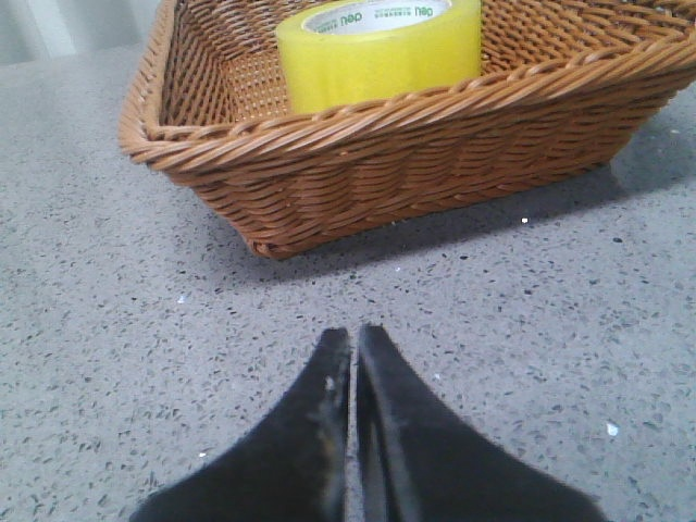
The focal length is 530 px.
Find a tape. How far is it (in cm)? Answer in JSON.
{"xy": [349, 51], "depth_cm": 24.1}
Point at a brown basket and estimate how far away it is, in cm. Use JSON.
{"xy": [579, 71], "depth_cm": 17.8}
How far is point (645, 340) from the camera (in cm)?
16.6
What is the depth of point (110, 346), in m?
0.19
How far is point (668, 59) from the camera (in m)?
0.18
